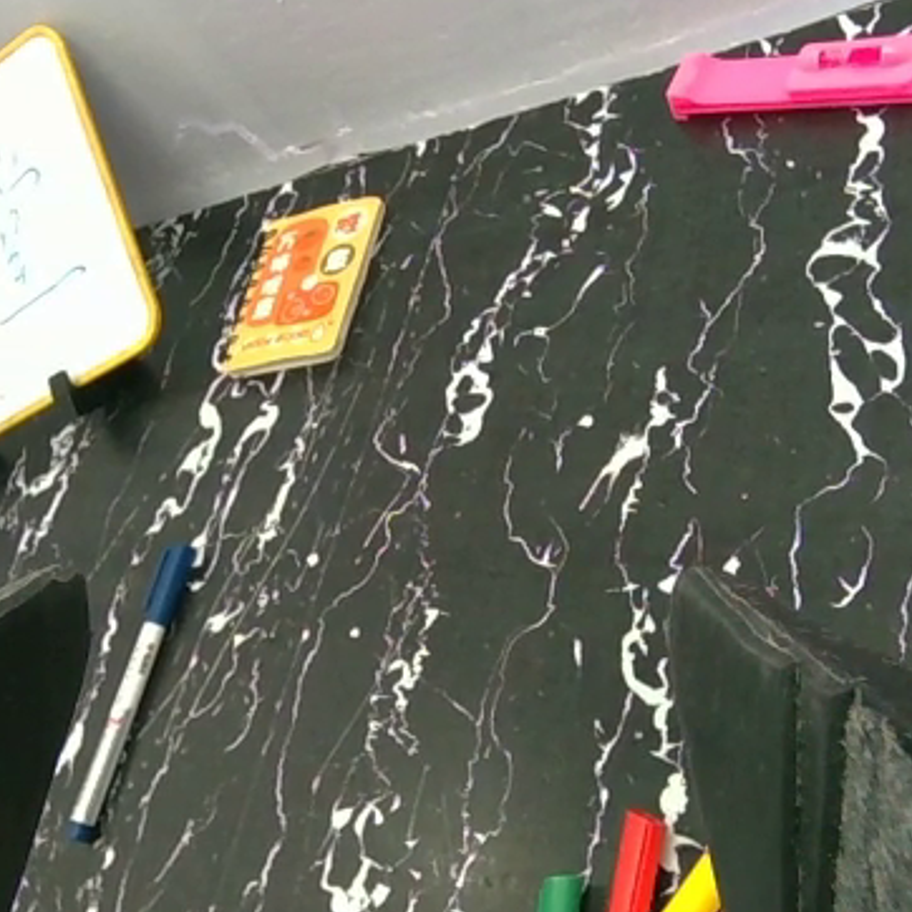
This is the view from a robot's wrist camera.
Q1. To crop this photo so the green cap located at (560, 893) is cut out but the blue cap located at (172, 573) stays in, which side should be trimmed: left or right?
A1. right

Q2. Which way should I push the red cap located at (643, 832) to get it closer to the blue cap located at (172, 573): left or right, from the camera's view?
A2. left

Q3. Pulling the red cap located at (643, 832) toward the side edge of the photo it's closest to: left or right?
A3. right

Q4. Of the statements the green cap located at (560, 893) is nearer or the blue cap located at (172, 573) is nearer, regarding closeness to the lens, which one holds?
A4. the green cap is nearer

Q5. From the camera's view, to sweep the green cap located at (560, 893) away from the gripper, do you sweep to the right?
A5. yes

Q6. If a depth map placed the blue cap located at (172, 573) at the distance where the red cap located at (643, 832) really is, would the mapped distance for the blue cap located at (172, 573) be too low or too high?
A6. too low

